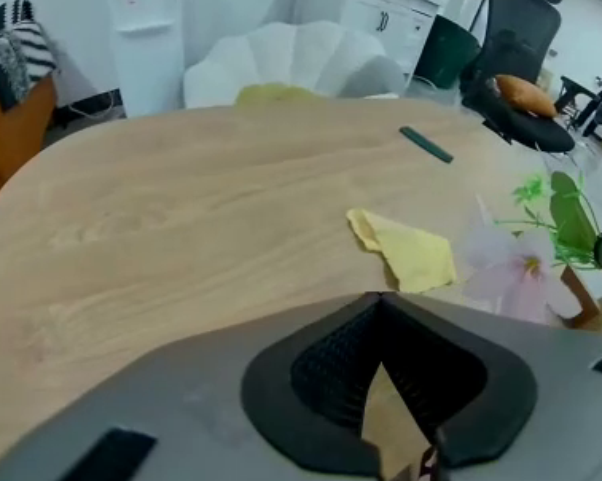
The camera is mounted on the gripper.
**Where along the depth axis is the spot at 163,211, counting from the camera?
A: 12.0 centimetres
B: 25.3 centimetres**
B

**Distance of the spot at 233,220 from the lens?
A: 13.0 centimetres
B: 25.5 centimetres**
B

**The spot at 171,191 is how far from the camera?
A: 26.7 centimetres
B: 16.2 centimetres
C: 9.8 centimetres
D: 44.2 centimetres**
A

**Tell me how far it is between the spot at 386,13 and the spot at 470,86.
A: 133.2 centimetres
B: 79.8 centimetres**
B

